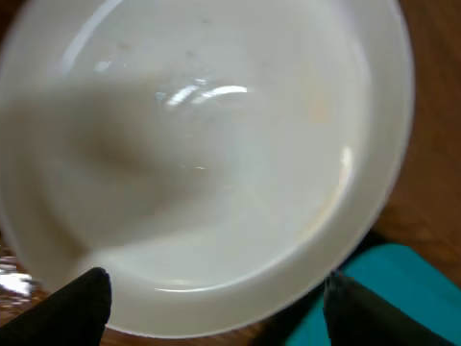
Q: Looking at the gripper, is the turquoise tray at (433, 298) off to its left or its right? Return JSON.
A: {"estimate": "right"}
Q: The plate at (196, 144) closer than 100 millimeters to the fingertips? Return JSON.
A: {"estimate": true}
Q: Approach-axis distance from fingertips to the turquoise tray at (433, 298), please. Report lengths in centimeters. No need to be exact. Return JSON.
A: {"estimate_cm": 14}
